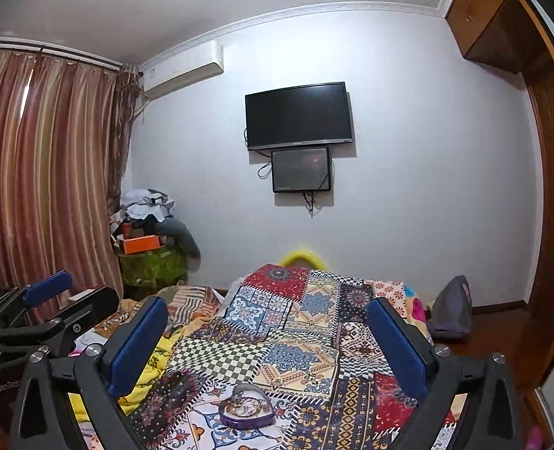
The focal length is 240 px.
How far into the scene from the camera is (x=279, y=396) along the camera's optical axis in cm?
37.9

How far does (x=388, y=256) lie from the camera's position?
4.917 feet

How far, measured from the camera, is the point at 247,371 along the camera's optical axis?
17.68 inches

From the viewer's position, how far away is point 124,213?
164.5cm

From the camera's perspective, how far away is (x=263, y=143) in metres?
1.561

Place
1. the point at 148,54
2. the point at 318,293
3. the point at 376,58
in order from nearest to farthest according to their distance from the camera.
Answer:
the point at 318,293 → the point at 376,58 → the point at 148,54

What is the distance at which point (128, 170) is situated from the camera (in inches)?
79.72

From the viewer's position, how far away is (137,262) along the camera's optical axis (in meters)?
1.562

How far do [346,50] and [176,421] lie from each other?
6.767 ft

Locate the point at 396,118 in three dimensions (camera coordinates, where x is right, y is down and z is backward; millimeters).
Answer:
(810, -719, -1337)

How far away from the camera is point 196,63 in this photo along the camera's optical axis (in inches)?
60.95

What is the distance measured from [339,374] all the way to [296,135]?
139.6 cm

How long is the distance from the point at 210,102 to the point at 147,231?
1.142 metres

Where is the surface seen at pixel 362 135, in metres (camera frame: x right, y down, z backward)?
(0.571, -0.592, -1.431)

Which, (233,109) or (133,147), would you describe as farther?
(133,147)

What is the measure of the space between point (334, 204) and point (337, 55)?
1111 millimetres

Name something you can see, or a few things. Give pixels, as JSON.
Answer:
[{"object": "yellow blanket", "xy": [149, 367]}, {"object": "curtain", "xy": [41, 178]}]

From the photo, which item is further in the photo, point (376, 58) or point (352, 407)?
point (376, 58)
